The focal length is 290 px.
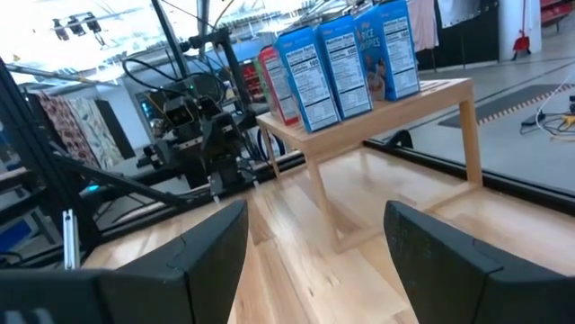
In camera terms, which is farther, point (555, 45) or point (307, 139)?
point (555, 45)

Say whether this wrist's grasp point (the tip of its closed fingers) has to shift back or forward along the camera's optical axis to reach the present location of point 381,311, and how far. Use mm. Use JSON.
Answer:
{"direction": "forward", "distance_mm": 188}

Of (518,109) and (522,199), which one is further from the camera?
(518,109)

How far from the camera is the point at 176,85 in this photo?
0.62 metres

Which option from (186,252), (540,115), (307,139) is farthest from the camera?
(540,115)

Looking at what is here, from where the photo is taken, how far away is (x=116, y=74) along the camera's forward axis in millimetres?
4173

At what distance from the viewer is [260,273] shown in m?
0.42

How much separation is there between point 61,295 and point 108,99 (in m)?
4.94

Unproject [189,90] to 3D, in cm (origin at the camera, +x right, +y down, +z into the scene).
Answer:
(-22.1, -16.4, 63.8)

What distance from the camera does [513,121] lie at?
121.48 inches

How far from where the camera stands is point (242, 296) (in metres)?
0.39

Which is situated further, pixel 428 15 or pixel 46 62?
pixel 428 15

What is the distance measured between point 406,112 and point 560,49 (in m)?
6.45

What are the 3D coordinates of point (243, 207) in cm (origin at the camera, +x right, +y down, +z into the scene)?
(-1.6, 1.4, 9.8)

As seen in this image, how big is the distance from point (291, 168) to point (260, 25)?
3812 millimetres

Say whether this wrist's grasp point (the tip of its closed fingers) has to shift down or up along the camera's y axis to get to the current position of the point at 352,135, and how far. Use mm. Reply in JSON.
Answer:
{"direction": "up", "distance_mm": 56}

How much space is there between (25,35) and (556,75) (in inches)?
284.59

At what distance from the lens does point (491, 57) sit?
508.4 centimetres

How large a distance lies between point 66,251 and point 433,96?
77.2 centimetres

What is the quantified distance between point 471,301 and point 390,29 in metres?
0.38

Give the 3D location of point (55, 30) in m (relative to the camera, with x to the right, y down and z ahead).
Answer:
(-3.113, -1.788, 3.813)

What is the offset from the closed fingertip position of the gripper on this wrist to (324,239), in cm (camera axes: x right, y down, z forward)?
(4.4, 9.7, 33.9)

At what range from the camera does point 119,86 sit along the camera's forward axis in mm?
4119

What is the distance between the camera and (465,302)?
0.06 m

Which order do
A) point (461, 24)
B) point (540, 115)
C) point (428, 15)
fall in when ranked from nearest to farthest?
point (540, 115) → point (428, 15) → point (461, 24)

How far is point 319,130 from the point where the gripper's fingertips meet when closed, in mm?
278

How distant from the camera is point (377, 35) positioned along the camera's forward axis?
382 mm
